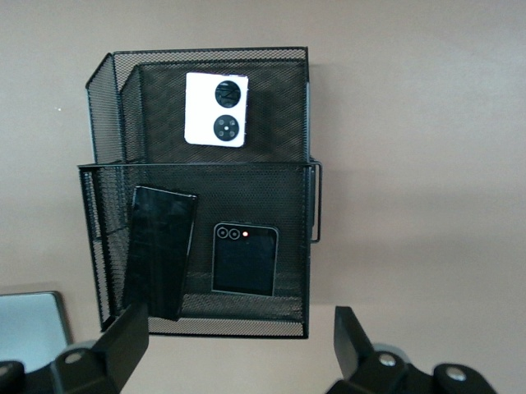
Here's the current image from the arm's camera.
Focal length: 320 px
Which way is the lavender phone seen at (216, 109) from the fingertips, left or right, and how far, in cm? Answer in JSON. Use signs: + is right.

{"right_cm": -4.5}

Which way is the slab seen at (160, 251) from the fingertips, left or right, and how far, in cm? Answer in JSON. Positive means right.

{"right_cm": -10.9}

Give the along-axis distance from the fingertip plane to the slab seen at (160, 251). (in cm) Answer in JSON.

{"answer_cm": 20.7}

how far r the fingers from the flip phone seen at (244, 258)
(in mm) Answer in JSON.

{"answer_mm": 194}

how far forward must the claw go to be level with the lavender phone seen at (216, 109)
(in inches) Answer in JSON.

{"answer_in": 9.2}

